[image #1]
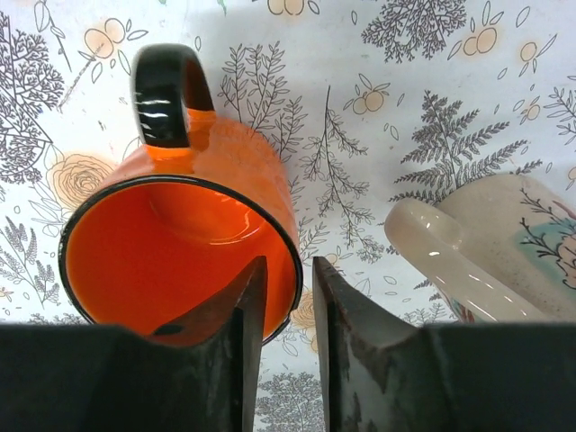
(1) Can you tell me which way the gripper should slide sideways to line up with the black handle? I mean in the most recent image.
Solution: Left.
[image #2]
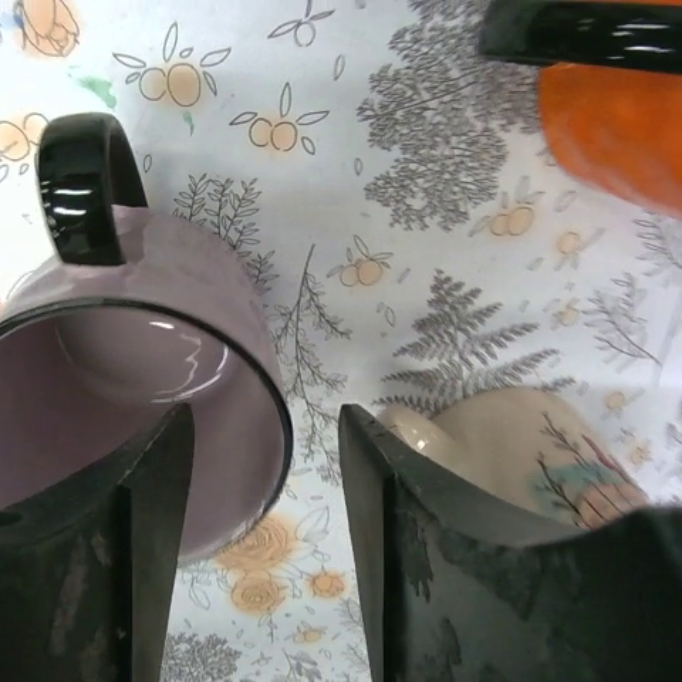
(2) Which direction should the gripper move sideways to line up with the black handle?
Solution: Left.
